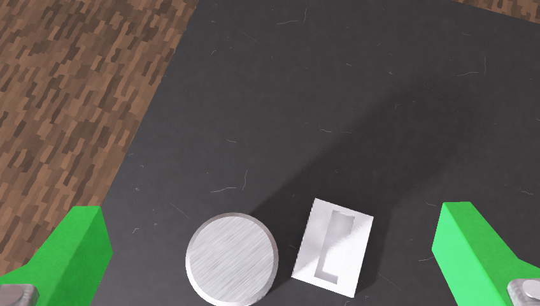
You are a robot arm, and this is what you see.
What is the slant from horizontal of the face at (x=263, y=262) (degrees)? 0
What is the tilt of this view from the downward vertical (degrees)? 20
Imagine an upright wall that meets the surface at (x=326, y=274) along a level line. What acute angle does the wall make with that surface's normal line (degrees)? 0
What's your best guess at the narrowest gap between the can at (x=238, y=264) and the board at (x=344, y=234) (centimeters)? 1.6
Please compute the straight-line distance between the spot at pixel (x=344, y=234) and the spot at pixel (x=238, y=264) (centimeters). 15.0
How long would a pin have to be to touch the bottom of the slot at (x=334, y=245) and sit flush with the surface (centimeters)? 0.6
